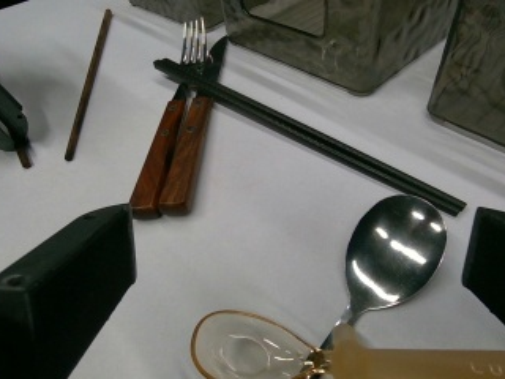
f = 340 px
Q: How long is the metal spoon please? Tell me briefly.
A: Maybe 2.1in.
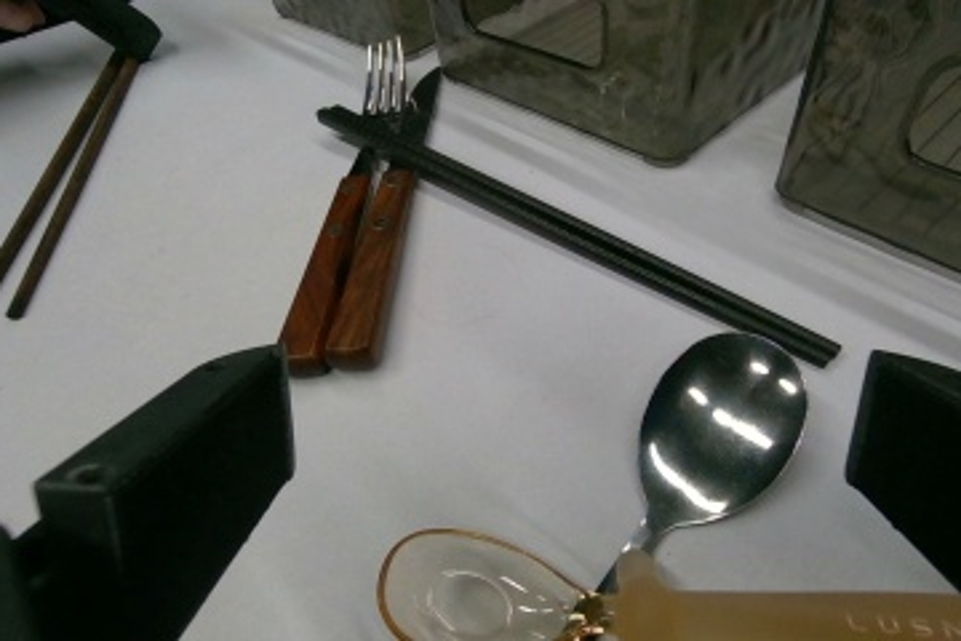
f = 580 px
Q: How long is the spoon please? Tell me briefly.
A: Maybe 2.1in.
